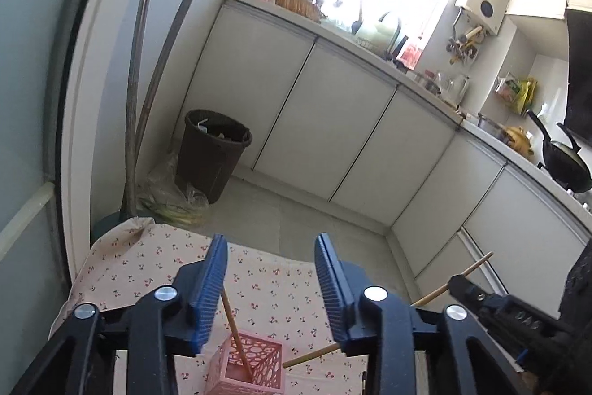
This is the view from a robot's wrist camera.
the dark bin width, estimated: 21 centimeters
